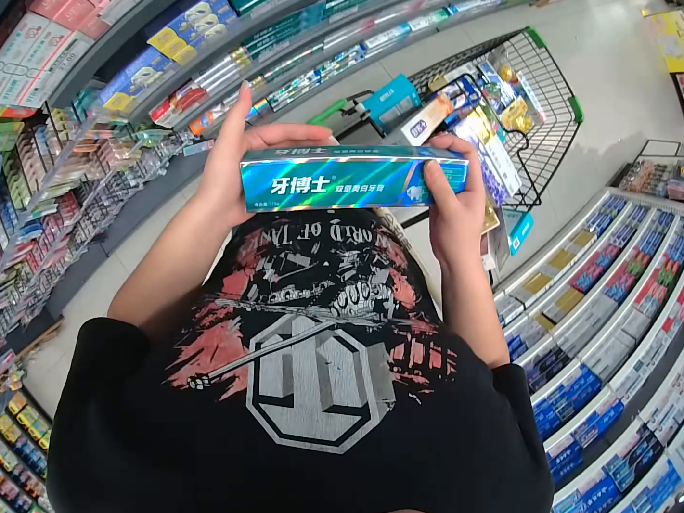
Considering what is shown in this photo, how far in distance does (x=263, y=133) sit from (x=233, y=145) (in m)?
0.051

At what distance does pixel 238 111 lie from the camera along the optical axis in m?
0.233

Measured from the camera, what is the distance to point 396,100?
52.1 cm

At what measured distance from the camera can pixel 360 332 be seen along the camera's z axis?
0.794ft

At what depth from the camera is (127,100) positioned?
41.1 cm

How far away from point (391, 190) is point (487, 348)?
234 mm

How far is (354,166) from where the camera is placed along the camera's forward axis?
0.878 ft

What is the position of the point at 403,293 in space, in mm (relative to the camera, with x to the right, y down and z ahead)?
(67, 39, 314)

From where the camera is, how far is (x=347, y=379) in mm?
205

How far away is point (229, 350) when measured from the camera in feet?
0.637

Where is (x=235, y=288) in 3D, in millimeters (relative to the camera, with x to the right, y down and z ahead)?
(-107, 33, 284)

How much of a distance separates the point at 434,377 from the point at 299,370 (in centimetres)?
10.7

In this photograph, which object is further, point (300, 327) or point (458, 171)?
point (458, 171)

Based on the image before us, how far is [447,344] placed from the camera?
0.248m

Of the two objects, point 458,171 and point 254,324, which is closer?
point 254,324

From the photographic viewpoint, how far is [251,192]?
269mm

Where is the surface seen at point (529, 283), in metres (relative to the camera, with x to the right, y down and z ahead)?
(1.120, 0.160, 1.497)

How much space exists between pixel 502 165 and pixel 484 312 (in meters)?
0.391

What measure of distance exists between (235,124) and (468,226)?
25.0 centimetres

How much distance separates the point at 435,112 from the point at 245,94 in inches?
17.26
